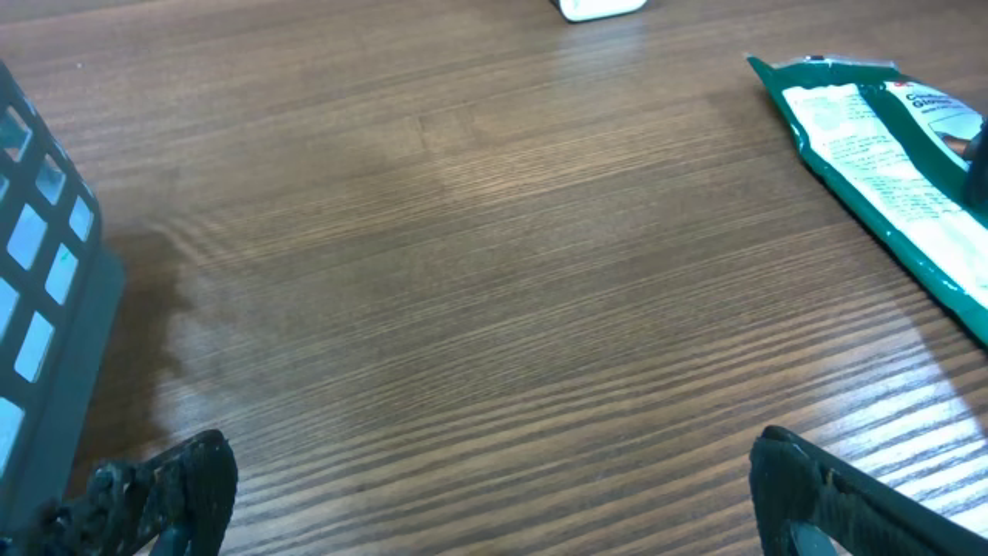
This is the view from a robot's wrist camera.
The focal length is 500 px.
**Question:** Identify whether the packet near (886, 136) is left or right of the gripper in the image. Tell me briefly.
**Answer:** Looks like right.

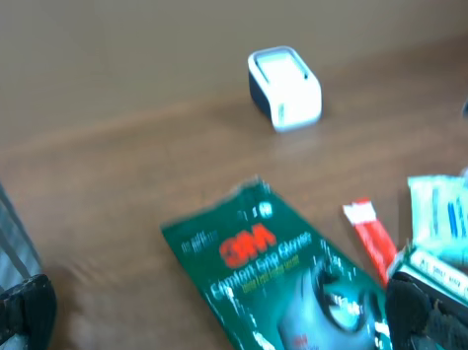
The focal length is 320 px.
**Question:** Identify whether the packet near (294, 301) is left or right of the gripper in the image. Tell me briefly.
**Answer:** Looks like right.

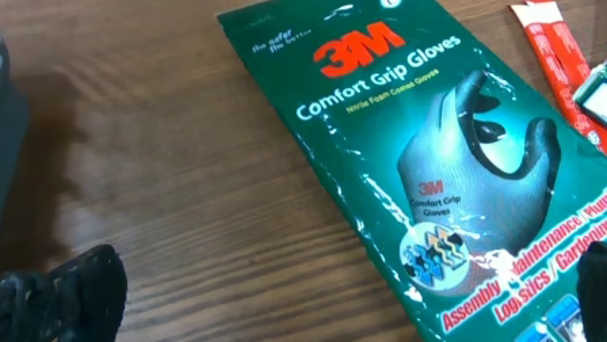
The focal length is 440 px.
**Question:** Identify whether the packet near (477, 193) is left or right of the gripper in the image. Tell me briefly.
**Answer:** Looks like right.

